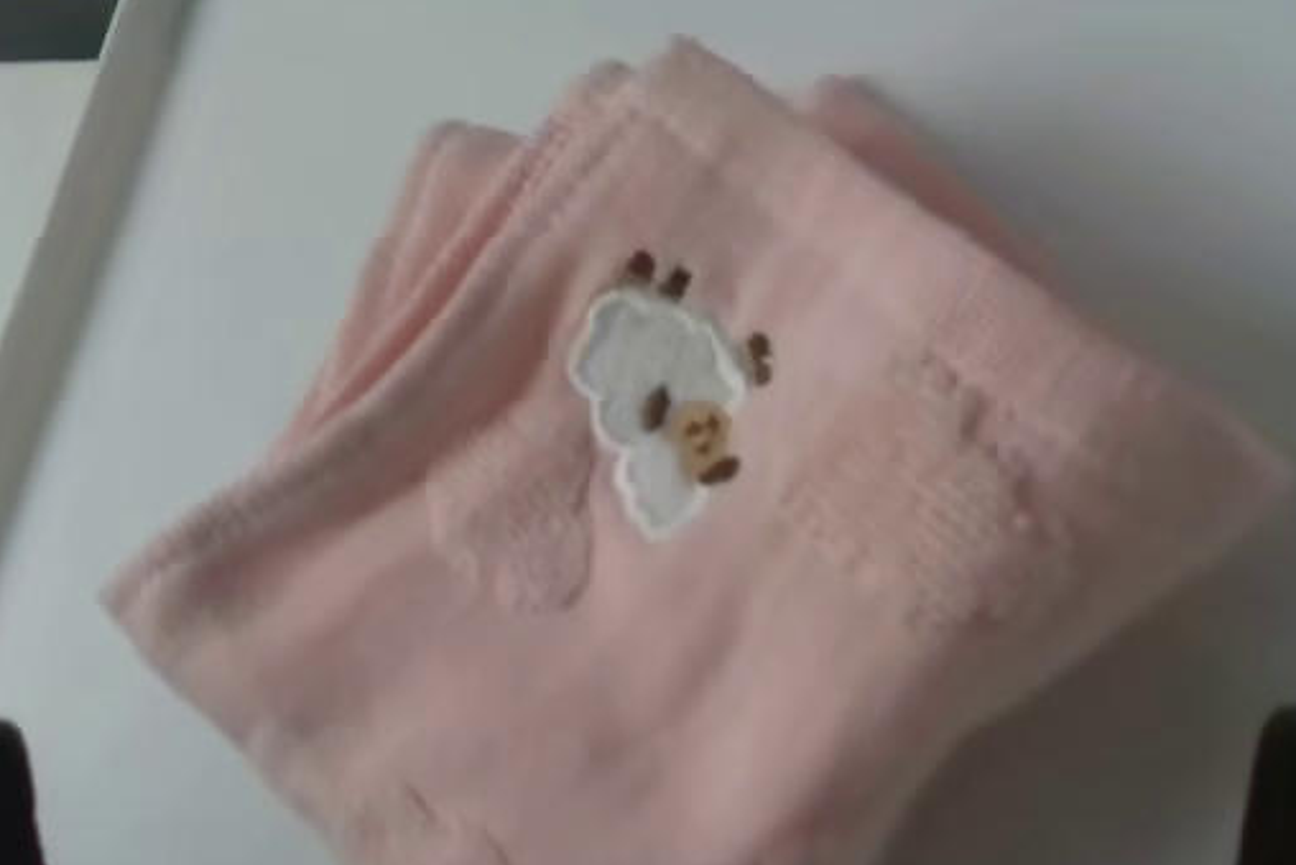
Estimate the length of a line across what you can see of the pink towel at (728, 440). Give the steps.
Physical size ≈ 13.6 cm
Edge pixels: (326, 831), (976, 200)
Size in the image = √((976 - 326)² + (831 - 200)²) = 906 px
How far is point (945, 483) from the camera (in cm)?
18.4
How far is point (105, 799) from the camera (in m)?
0.311
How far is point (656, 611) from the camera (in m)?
0.204
